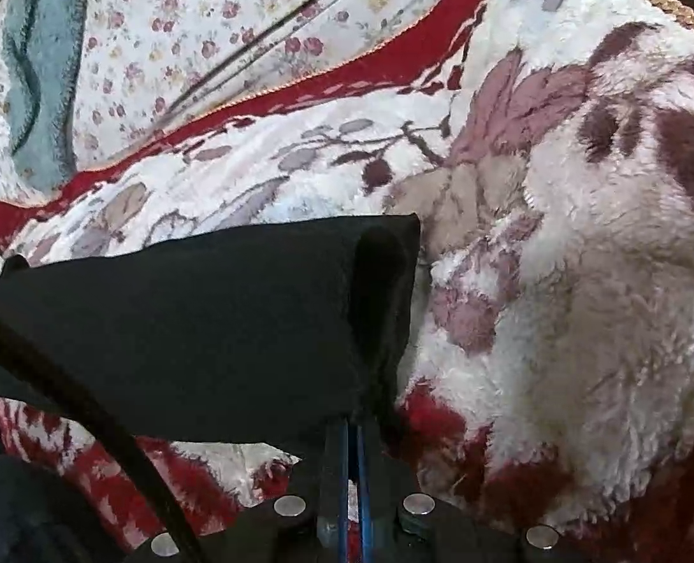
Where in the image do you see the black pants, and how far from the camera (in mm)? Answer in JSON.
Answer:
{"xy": [187, 334], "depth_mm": 143}

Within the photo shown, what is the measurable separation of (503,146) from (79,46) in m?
0.731

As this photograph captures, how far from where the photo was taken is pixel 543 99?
0.131m

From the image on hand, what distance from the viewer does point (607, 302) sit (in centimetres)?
7.6

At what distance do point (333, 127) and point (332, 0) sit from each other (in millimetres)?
229

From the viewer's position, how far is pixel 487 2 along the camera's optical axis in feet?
0.744

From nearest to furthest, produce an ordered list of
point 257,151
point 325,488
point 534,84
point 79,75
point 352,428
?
1. point 325,488
2. point 352,428
3. point 534,84
4. point 257,151
5. point 79,75

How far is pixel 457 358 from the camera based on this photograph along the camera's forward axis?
0.130 metres

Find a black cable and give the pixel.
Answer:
(20, 346)

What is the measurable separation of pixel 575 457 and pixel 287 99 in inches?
16.42

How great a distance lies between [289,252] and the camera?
0.146 metres

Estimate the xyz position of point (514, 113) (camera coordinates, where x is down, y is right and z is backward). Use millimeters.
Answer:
(-77, 74, -154)

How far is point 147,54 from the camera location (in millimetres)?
466

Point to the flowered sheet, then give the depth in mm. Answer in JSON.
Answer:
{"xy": [274, 3], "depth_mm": 392}

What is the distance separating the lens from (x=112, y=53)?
482 mm

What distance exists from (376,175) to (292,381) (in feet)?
0.465

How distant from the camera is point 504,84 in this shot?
0.181 m

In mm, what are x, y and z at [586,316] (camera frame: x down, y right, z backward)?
(7, 57, -82)

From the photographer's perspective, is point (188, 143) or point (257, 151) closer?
point (257, 151)
